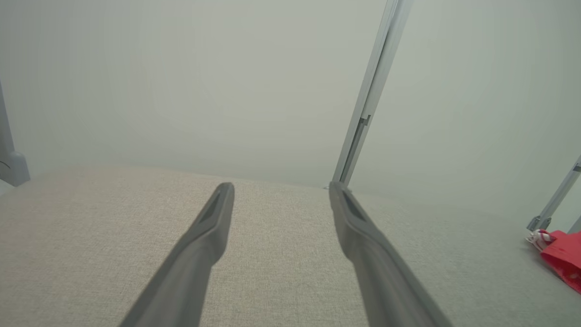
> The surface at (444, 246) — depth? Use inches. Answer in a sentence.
Seen from the camera, the surface at (444, 246) lies at a depth of 14.5 in.
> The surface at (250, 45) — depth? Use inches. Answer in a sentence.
Seen from the camera, the surface at (250, 45) lies at a depth of 24.3 in.
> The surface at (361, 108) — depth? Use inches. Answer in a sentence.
Seen from the camera, the surface at (361, 108) lies at a depth of 28.7 in.
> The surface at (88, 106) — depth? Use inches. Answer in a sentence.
Seen from the camera, the surface at (88, 106) lies at a depth of 23.6 in.
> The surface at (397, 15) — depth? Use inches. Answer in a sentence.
Seen from the camera, the surface at (397, 15) lies at a depth of 25.5 in.
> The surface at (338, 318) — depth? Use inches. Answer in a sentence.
Seen from the camera, the surface at (338, 318) lies at a depth of 8.6 in.
